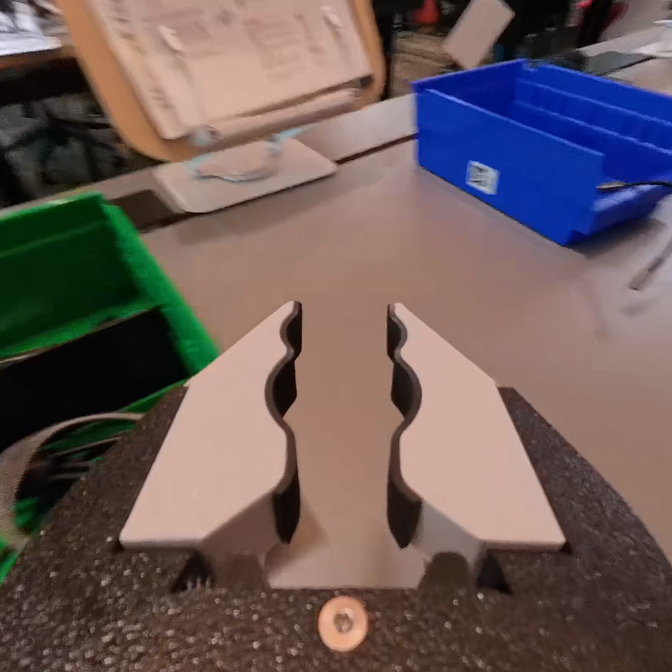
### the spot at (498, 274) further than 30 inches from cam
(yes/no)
no

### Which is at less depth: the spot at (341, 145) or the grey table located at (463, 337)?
grey table located at (463, 337)

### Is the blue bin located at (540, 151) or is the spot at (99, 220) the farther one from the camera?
blue bin located at (540, 151)

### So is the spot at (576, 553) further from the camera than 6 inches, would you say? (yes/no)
no

